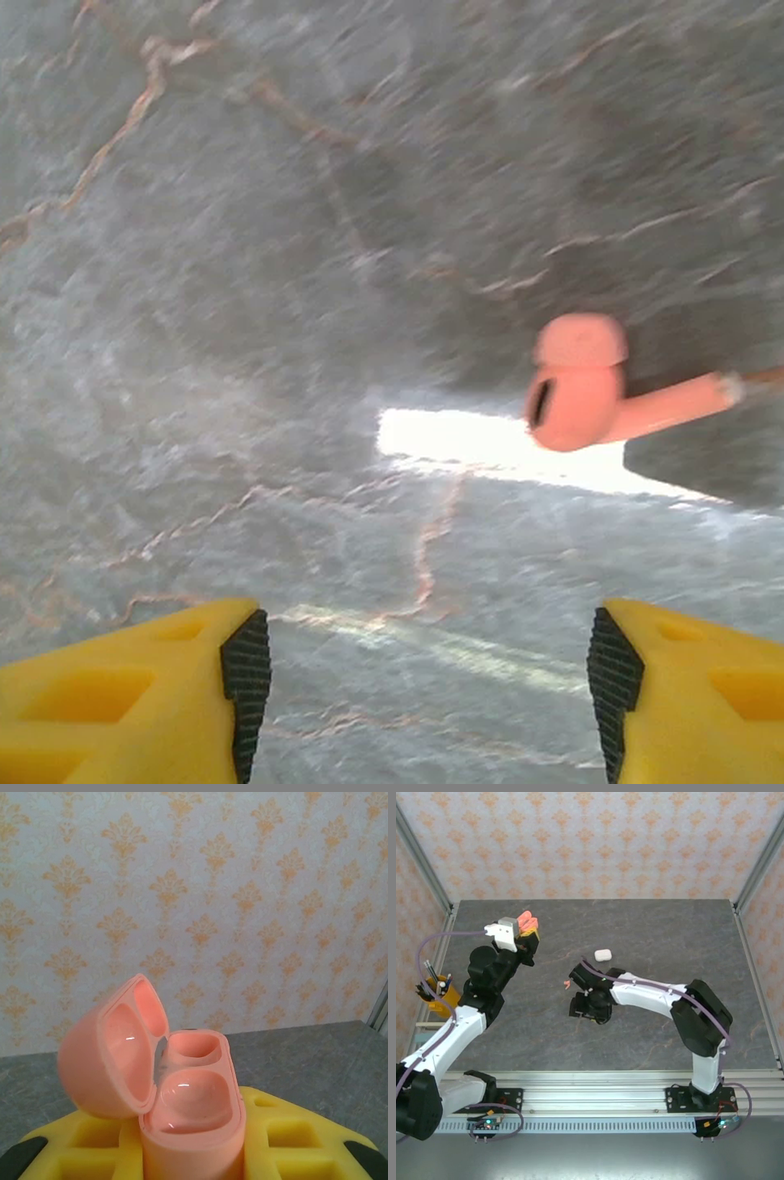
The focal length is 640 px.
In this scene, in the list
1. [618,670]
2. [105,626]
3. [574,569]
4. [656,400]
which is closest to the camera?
[618,670]

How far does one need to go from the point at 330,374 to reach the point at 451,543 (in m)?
0.043

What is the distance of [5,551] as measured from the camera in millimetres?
204

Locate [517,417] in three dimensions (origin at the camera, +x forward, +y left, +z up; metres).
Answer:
(0.116, -0.023, -0.005)

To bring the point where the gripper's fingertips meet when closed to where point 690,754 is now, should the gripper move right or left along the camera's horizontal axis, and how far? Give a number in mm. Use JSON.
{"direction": "right", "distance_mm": 23}

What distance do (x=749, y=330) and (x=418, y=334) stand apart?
0.180 ft

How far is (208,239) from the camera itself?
0.421 feet

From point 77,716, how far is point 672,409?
0.090 m

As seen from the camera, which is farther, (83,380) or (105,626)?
(105,626)

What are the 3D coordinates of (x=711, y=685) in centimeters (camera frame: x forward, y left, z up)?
(6.6, -3.4, -3.1)

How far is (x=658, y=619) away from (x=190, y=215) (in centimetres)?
10.9

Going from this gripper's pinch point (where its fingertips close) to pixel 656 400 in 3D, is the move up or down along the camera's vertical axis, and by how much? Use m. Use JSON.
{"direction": "up", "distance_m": 0.033}

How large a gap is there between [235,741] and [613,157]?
9.6cm

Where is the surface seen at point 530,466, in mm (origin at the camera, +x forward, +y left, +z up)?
(119, -26, -14)

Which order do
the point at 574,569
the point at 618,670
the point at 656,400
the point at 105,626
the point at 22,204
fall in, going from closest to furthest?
the point at 618,670 < the point at 656,400 < the point at 574,569 < the point at 22,204 < the point at 105,626

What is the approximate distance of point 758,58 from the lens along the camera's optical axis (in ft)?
0.268

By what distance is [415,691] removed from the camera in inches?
6.08

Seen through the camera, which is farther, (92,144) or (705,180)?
(92,144)

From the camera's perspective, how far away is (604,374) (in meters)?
0.098

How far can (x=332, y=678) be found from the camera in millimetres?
165

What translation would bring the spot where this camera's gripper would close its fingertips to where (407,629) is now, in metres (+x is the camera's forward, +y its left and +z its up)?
(0.054, 0.002, -0.020)

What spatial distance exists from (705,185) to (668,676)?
0.220 ft

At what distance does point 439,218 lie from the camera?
0.354ft

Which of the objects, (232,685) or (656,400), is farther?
(656,400)

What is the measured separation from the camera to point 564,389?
9.8 cm

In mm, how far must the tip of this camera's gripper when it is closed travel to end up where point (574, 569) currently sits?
43

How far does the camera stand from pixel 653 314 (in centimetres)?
10.0
